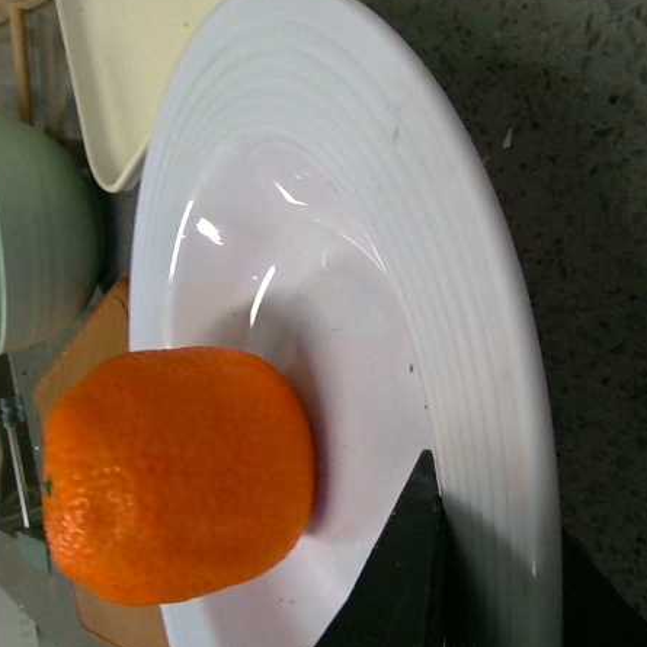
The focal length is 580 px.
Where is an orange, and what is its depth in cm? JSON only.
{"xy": [179, 463], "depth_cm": 14.0}
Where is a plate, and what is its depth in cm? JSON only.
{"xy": [322, 233], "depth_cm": 14.7}
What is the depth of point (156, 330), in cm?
22.2
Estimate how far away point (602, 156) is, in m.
0.11
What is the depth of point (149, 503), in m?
0.13
